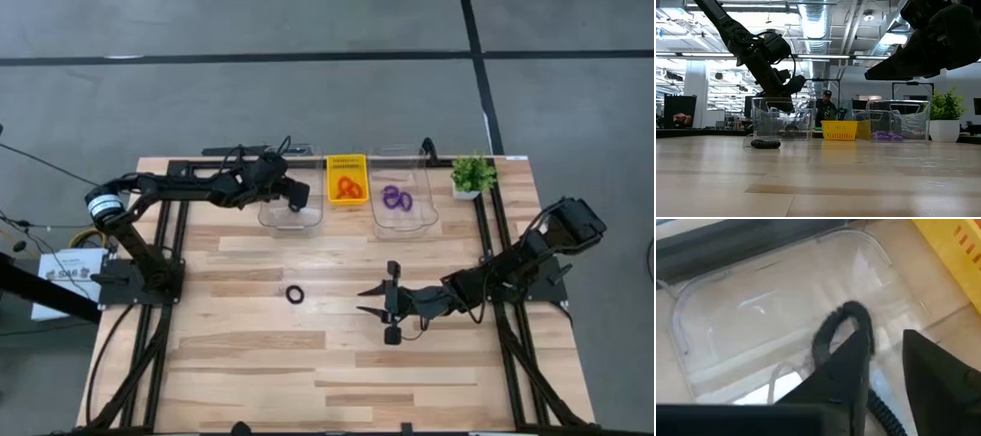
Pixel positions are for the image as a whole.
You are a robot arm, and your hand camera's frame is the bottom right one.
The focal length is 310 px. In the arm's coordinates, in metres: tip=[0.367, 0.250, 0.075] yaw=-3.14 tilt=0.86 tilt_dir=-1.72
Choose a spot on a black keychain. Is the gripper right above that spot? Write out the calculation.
Black keychain: at (838, 323)
Going straight down, the gripper lands at: (853, 389)
Error right in the image: about -0.011 m
Error up in the image: about 0.038 m
Image right, in the arm's axes = (cos(yaw), sin(yaw)) = (cos(-3.14), sin(-3.14)) = (-1.000, -0.002)
Image up, in the arm's axes = (-sin(yaw), cos(yaw)) = (0.002, -1.000)
Move = error right * image right + error up * image up = -0.011 * (-1.000, -0.002) + 0.038 * (0.002, -1.000) = (0.011, -0.038) m
Target = tip + move = (0.367, 0.250) + (0.011, -0.038) = (0.378, 0.212) m
Length of the move = sqrt(0.011^2 + (-0.038)^2) = 0.040 m
Lined up (within 0.02 m)? 0.040 >= 0.02, so no
